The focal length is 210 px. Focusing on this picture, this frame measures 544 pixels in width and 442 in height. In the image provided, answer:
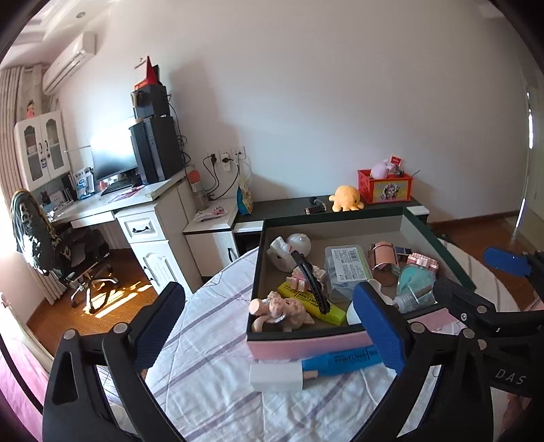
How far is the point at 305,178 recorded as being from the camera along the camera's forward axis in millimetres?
1335

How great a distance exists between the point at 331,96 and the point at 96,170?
5.823ft

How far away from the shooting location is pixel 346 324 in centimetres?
21.7

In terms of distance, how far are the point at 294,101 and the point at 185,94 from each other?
0.709 meters

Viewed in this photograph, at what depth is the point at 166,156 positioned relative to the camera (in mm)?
1055

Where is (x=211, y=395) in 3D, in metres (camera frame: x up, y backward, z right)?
(-0.181, -0.159, -0.058)

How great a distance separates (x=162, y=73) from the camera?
102.9cm

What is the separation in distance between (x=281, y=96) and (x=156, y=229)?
1.037 metres

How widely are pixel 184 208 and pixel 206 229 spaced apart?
211 millimetres

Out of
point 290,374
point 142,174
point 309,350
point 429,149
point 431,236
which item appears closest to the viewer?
point 290,374

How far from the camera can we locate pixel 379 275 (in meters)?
0.250

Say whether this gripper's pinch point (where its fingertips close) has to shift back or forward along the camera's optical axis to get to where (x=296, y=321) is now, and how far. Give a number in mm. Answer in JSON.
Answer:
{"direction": "forward", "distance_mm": 77}

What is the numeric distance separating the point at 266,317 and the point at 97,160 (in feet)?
5.635

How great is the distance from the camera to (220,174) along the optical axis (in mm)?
1331

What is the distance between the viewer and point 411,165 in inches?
47.81

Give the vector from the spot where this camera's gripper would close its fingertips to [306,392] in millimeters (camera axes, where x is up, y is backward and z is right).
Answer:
(-134, -26, 40)

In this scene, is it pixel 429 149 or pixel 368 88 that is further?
pixel 429 149

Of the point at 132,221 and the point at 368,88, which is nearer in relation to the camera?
the point at 132,221

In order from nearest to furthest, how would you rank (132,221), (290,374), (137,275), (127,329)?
1. (127,329)
2. (290,374)
3. (132,221)
4. (137,275)

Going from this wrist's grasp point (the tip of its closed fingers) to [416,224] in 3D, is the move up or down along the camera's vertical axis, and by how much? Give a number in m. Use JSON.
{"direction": "up", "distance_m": 0.033}

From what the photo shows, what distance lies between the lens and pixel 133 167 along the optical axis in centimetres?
118.5

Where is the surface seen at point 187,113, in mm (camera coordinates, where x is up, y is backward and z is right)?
(725, -1165, -523)

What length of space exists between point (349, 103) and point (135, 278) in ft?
6.697

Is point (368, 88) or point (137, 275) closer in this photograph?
point (368, 88)

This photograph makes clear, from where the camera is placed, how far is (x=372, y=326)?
82 millimetres

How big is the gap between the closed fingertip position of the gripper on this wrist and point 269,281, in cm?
17.7

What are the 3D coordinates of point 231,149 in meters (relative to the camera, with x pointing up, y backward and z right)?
(0.478, -1.276, -0.231)
